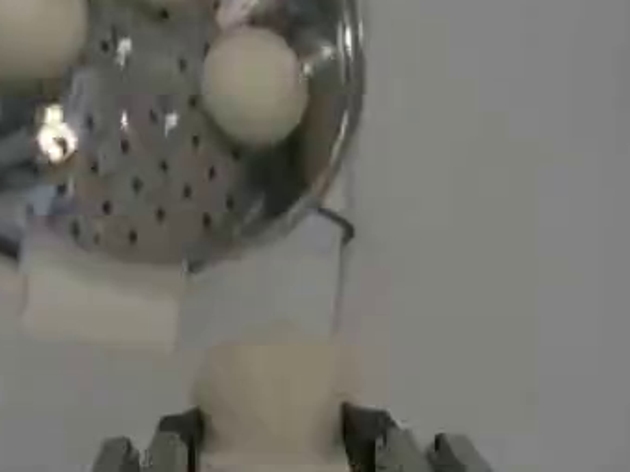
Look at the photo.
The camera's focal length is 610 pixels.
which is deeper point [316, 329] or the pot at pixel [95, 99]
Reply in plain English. For point [316, 329] versus the pot at pixel [95, 99], the deeper object is point [316, 329].
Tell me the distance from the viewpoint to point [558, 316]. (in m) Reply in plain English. Relative to the camera, point [558, 316] sits at a depth of 0.457 m.
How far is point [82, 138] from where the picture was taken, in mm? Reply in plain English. The camera is separated from point [82, 138] by 349 mm.
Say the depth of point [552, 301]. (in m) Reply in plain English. The camera is separated from point [552, 301] by 0.465 m.
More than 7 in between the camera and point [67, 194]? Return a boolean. True
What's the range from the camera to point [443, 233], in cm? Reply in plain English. Looking through the camera, point [443, 233] is about 56.8 cm away.
